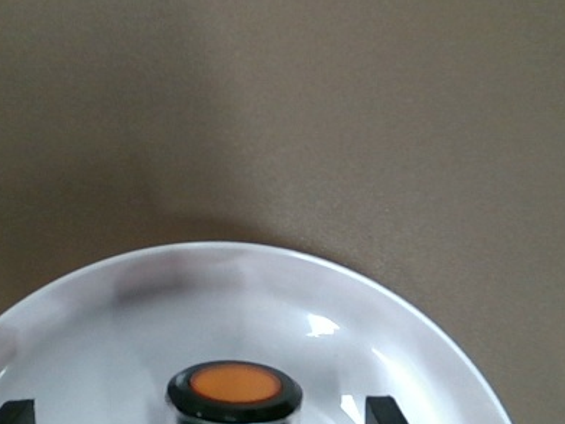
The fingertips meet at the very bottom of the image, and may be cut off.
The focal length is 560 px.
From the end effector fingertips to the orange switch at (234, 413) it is 40 mm.
